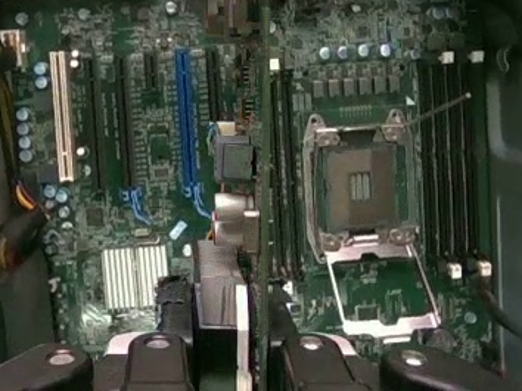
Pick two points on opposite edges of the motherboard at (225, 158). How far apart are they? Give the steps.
True size ≈ 31.9 cm
Endpoints: (20, 168), (486, 146)
Size in pixels = sqrt((486 - 20)^2 + (168 - 146)^2) = 467 px
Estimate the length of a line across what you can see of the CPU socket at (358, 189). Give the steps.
True size ≈ 8.4 cm
Endpoints: (355, 128), (363, 252)
Size in pixels = sqrt((363 - 355)^2 + (252 - 128)^2) = 124 px
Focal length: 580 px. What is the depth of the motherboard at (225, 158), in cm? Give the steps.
Depth = focal length * true size / size in pixels = 580 * 31.9 / 467 = 39.6 cm
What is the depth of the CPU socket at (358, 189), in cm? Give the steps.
Depth = focal length * true size / size in pixels = 580 * 8.4 / 124 = 39.3 cm
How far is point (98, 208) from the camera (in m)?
0.394
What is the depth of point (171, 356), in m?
0.103
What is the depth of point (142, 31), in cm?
39.1
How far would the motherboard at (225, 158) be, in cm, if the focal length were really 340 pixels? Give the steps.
Depth = focal length * true size / size in pixels = 340 * 31.9 / 467 = 23.2 cm
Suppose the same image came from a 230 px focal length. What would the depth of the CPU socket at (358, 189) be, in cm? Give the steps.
Depth = focal length * true size / size in pixels = 230 * 8.4 / 124 = 15.6 cm
